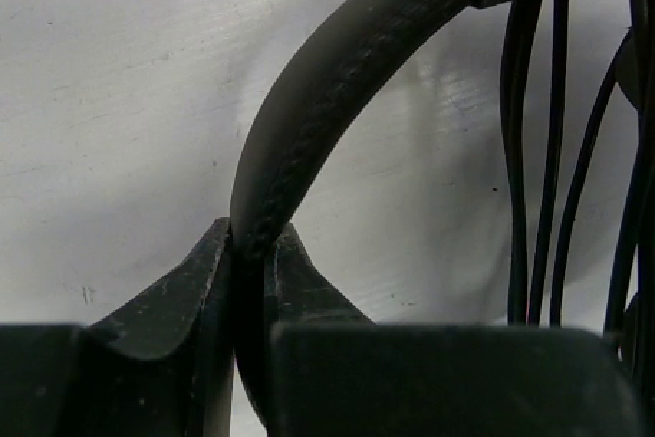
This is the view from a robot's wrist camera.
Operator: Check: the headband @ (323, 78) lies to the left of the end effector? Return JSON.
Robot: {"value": false}
